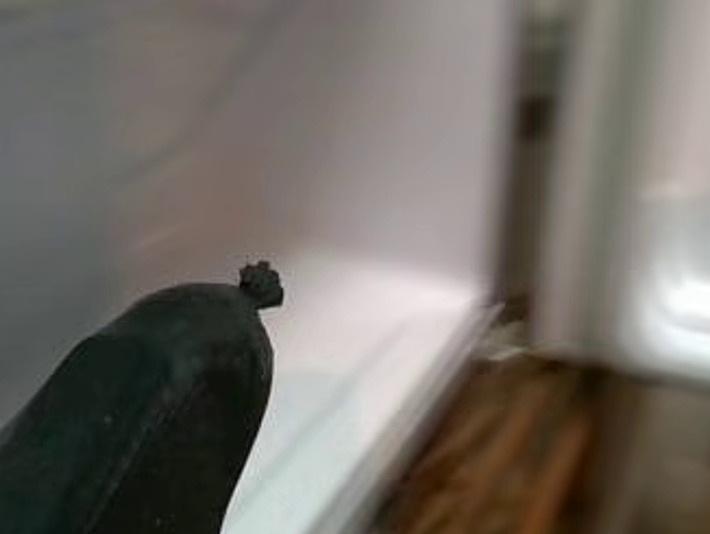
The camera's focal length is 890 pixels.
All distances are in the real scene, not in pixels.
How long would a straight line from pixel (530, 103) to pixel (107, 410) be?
37.9cm
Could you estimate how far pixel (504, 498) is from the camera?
41.8cm
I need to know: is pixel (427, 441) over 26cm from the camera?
yes
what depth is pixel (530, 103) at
42.4cm
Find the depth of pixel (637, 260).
40.9cm
